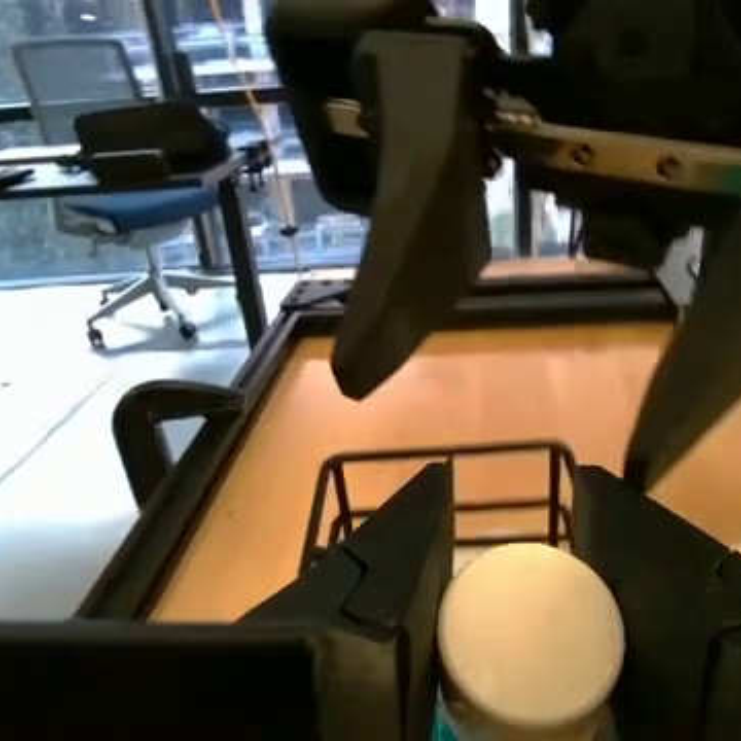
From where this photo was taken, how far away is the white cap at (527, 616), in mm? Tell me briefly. I'd estimate 80 mm.
